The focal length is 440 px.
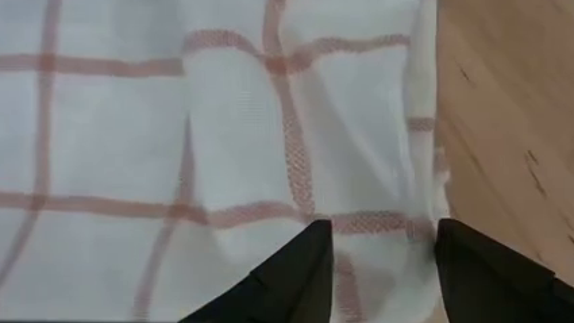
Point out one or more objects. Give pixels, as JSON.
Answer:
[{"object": "towel", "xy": [235, 95]}]

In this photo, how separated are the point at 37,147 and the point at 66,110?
0.77 inches

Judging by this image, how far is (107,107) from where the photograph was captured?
0.185m

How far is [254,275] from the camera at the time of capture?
75 mm

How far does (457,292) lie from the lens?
8.6 cm

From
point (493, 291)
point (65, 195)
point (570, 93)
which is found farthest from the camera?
point (65, 195)

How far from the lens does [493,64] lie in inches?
5.90

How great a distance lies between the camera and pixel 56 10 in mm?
193

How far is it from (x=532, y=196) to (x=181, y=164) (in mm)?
128

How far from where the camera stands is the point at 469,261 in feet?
0.260

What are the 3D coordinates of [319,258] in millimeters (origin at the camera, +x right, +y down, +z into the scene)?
(6, 18, 81)

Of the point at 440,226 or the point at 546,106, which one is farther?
the point at 546,106

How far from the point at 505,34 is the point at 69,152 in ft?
0.573

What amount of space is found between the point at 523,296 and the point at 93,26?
7.40 inches

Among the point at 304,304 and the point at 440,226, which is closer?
the point at 304,304

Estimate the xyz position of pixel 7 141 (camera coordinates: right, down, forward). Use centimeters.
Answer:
(-11.4, -0.8, 19.1)

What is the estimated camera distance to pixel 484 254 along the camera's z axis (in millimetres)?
78

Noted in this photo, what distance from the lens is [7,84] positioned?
19.4 cm
